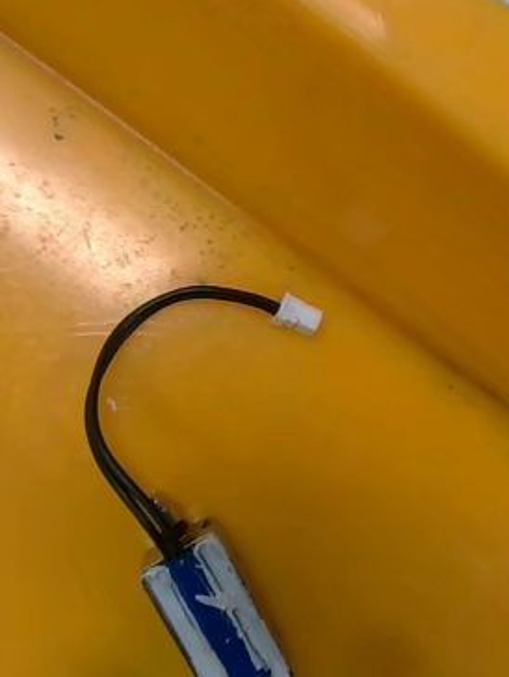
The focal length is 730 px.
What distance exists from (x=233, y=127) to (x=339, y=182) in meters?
0.02

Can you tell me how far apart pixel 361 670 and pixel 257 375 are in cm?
6.1

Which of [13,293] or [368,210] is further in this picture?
[13,293]

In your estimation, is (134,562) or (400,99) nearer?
(400,99)

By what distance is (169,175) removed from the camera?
0.14 metres

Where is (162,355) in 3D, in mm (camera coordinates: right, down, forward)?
(-17, 3, 138)

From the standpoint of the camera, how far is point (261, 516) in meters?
0.14

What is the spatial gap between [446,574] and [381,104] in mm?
96

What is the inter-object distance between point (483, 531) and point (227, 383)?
0.194 feet

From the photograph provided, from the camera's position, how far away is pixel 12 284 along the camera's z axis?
5.35 inches

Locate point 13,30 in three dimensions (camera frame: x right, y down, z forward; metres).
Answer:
(-0.044, -0.056, 0.134)

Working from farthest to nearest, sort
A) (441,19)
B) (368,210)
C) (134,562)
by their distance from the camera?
(134,562) → (368,210) → (441,19)

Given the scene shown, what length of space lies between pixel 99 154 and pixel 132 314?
1.23 inches

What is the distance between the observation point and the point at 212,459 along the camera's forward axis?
13.8 cm

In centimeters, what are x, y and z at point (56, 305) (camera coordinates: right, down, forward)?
(-3.7, -0.6, 13.6)

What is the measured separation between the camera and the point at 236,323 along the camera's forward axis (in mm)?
141

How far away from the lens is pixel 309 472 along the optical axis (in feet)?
0.46

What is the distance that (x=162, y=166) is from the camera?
5.55 inches

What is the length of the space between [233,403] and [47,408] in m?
0.04

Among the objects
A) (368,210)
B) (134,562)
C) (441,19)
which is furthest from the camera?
(134,562)

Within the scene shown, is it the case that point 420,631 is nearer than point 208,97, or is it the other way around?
point 208,97

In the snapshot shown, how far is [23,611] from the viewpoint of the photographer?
13.1cm

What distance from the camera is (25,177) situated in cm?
13.8
